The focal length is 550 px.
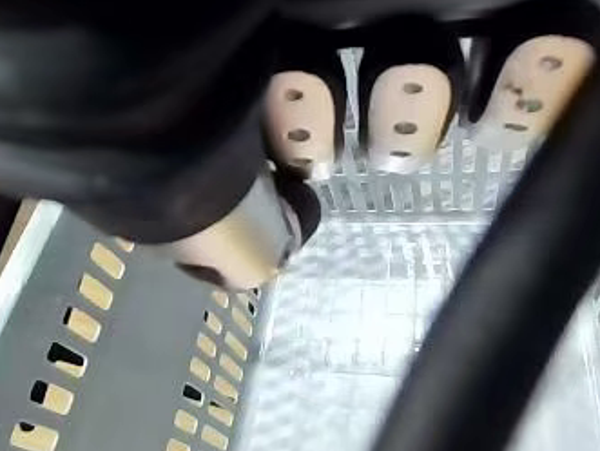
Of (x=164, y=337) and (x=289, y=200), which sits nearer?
(x=289, y=200)

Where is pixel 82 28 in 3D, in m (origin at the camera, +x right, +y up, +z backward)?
(-0.020, 0.019, -0.050)

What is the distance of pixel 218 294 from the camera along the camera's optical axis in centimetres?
32.0

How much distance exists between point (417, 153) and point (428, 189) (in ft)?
0.812

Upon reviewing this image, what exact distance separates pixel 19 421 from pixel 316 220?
135 mm

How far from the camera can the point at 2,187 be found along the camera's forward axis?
0.224 feet

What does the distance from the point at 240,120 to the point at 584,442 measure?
12.14 inches

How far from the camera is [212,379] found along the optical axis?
0.310 m

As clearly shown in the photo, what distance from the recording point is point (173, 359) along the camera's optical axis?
27.5 cm

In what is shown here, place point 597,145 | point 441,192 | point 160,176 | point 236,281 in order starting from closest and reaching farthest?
point 597,145 < point 160,176 < point 236,281 < point 441,192

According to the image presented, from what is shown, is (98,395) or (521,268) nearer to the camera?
(521,268)

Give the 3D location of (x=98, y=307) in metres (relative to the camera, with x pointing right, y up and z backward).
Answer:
(-0.082, -0.033, -0.227)

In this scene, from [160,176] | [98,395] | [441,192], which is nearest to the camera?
[160,176]

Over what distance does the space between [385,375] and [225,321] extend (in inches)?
3.99

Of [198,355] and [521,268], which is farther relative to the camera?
[198,355]

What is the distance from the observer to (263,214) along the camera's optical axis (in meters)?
0.094

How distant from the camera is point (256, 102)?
0.072m

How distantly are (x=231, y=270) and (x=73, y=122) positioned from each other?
5.0 centimetres

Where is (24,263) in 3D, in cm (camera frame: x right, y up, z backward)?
(-9.9, -1.3, -19.8)

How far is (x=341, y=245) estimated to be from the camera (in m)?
0.386

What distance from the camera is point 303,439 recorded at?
0.328 metres

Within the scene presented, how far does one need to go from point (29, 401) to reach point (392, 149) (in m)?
0.164

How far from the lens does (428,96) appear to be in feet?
0.276
